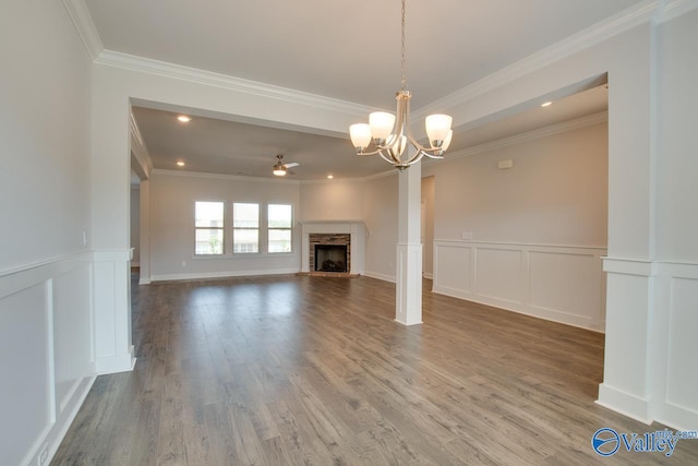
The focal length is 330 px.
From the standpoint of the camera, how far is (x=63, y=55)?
2.09 metres

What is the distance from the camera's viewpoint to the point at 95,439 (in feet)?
6.35

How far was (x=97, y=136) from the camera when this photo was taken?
2797 millimetres

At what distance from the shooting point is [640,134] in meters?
2.19

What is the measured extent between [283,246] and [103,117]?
22.0ft

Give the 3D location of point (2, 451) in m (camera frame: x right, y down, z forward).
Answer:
(-1.37, 0.86, 1.29)

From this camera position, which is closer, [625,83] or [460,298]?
[625,83]

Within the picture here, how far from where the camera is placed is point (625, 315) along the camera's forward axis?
2277 millimetres

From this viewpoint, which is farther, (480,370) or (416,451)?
(480,370)

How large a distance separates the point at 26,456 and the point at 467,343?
11.5 ft

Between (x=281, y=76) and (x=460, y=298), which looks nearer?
(x=281, y=76)

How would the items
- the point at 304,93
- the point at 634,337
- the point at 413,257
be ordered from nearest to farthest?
the point at 634,337 → the point at 304,93 → the point at 413,257

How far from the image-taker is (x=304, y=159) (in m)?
6.59

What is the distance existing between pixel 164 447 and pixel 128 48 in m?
3.00

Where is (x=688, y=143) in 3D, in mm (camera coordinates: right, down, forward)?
(2159, -568, 2078)

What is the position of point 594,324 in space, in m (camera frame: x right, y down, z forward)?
(3.08, 1.15, 4.10)

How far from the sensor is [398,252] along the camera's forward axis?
4.44 metres

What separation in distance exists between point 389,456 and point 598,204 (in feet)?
13.2

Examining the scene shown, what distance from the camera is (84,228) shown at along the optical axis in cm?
256

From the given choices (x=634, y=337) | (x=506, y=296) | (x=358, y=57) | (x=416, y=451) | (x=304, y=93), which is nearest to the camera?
(x=416, y=451)

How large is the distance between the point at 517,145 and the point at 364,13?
374 centimetres

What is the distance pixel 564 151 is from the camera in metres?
4.46

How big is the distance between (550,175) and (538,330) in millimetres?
2149
